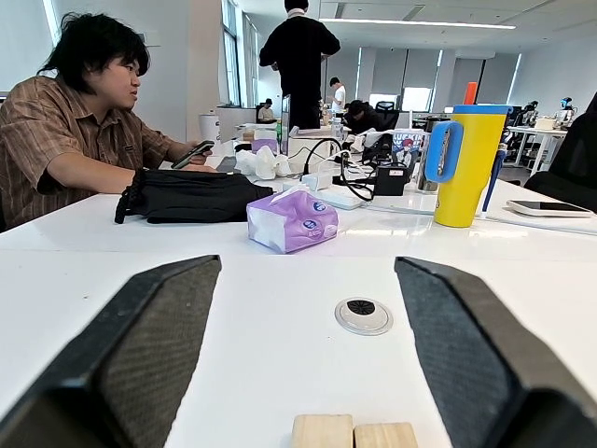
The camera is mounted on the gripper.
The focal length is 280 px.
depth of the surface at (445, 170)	50.1cm
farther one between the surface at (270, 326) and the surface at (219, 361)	the surface at (270, 326)
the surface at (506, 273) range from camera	38.1cm
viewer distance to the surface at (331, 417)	17.2cm
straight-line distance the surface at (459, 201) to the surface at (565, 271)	19.1cm
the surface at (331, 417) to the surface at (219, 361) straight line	10.6cm
